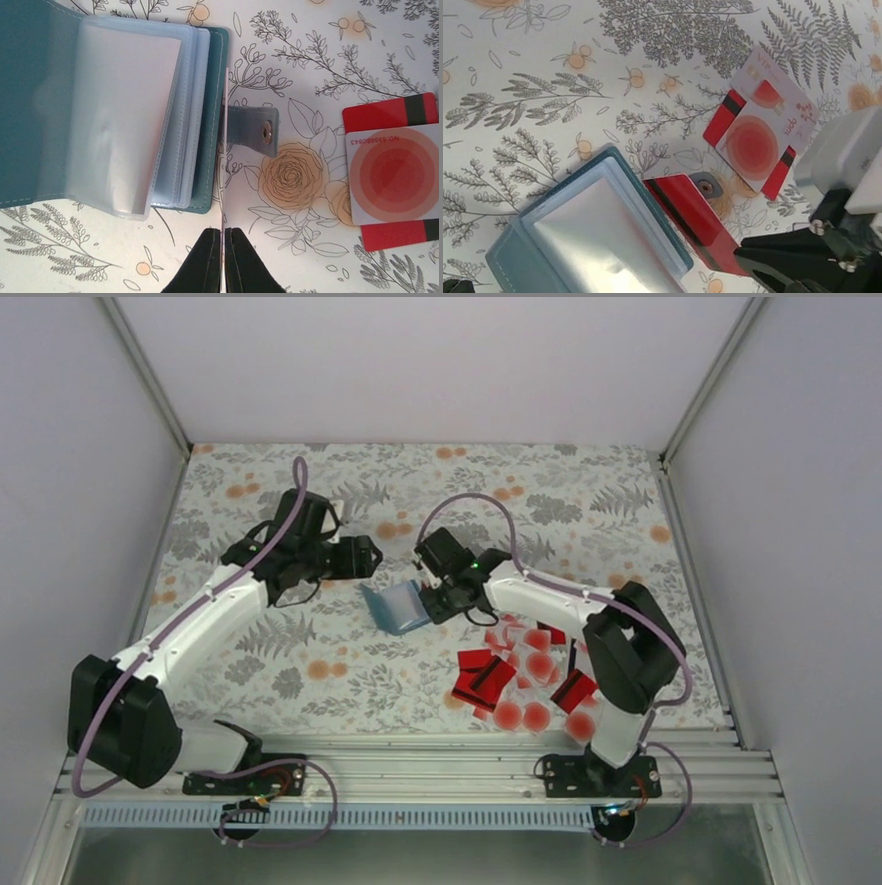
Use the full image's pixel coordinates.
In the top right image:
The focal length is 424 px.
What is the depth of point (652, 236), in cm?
27.7
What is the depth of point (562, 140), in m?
0.280
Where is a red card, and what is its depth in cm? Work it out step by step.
Pixel: (689, 227)
Endpoints: (664, 177), (737, 274)
Size in pixels = sqrt((737 - 664)^2 + (274 - 177)^2) = 121 px
True size: about 8.3 cm
Depth = focal length * true size / size in pixels = 424 * 8.3 / 121 = 29.1 cm
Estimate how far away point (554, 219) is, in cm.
25.5
